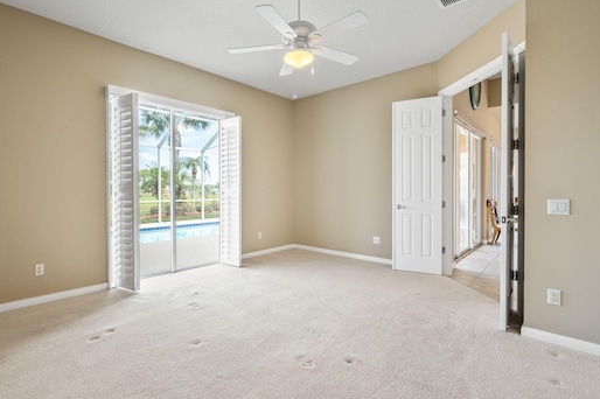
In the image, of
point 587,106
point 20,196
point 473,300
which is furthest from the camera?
point 473,300

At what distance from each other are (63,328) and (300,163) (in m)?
4.72

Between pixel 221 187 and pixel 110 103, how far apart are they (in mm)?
2048

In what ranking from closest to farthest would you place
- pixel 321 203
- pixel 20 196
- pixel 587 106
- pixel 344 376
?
1. pixel 344 376
2. pixel 587 106
3. pixel 20 196
4. pixel 321 203

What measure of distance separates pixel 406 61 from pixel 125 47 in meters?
3.89

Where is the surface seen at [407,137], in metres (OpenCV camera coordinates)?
(1.58, -0.94, 4.83)

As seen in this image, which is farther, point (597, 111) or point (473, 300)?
point (473, 300)

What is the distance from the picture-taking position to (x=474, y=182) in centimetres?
686

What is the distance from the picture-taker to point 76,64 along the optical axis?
11.1 feet

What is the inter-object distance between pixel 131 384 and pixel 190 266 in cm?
300

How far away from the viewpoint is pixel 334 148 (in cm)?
591

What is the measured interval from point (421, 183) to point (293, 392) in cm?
362

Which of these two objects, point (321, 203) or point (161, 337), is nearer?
point (161, 337)

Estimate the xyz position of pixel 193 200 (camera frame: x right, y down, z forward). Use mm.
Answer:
(-2404, 7, 6806)

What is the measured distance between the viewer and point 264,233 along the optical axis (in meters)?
5.96

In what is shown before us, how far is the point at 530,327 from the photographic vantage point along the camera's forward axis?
2.81m

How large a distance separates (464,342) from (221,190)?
3.81 meters

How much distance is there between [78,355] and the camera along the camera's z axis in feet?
7.30

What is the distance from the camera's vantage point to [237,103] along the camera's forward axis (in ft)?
17.6

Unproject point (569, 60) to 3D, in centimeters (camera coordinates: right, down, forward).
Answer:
(204, -107, 258)

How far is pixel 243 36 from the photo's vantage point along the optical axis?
3661 millimetres

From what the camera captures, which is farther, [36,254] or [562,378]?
[36,254]

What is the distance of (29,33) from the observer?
3002 mm
